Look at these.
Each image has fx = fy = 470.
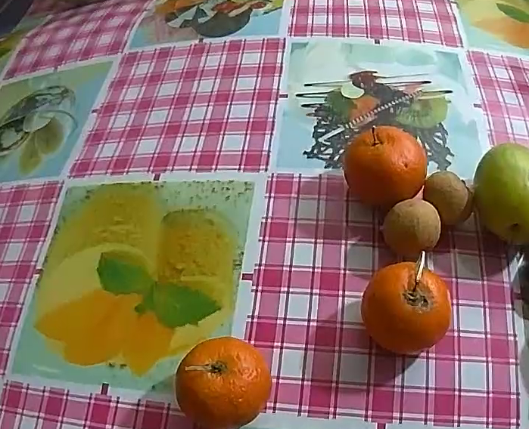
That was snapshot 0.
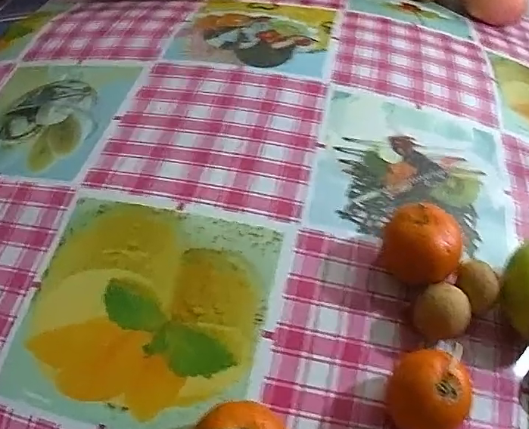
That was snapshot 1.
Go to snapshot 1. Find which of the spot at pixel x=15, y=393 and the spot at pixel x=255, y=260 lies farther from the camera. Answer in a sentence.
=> Of the spot at pixel x=15, y=393 and the spot at pixel x=255, y=260, the one with the larger depth is the spot at pixel x=255, y=260.
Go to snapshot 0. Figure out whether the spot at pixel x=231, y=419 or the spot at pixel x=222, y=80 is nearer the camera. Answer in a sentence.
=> Comparing the spot at pixel x=222, y=80 and the spot at pixel x=231, y=419, the smaller distance from the camera belongs to the spot at pixel x=231, y=419.
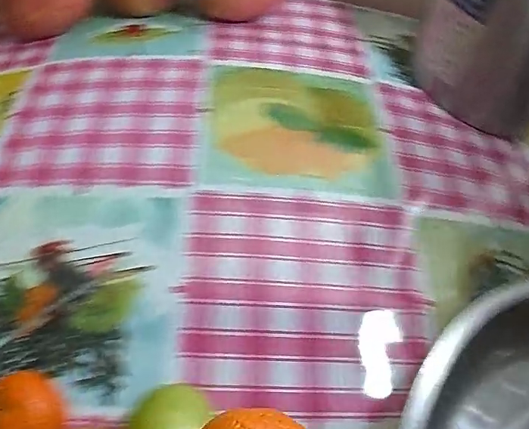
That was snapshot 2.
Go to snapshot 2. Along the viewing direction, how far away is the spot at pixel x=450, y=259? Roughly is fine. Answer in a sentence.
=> The spot at pixel x=450, y=259 is at a depth of 25 cm.
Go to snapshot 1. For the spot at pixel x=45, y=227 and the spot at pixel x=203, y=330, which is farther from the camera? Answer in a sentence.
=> Of the spot at pixel x=45, y=227 and the spot at pixel x=203, y=330, the one farther from the camera is the spot at pixel x=45, y=227.
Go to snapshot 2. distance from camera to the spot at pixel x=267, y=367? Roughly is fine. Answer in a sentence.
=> In camera coordinates, the spot at pixel x=267, y=367 has a depth of 20 cm.
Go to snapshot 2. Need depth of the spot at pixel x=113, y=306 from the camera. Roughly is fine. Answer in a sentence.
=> The depth of the spot at pixel x=113, y=306 is 21 cm.
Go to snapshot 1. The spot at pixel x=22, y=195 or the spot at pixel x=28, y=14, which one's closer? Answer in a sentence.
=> Between the spot at pixel x=28, y=14 and the spot at pixel x=22, y=195, the one closer to the camera is the spot at pixel x=22, y=195.
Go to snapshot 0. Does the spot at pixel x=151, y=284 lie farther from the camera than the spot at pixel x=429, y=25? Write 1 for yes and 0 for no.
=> 0
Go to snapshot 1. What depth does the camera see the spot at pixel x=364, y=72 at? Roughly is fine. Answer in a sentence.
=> The spot at pixel x=364, y=72 is at a depth of 32 cm.
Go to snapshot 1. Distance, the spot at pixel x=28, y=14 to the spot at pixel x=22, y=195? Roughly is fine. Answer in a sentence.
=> The real-world distance between the spot at pixel x=28, y=14 and the spot at pixel x=22, y=195 is approximately 26 cm.
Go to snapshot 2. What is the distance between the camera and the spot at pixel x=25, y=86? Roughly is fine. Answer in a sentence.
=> From the lens, the spot at pixel x=25, y=86 is about 29 cm away.
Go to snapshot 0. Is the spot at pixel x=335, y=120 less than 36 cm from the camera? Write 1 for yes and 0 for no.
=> 1
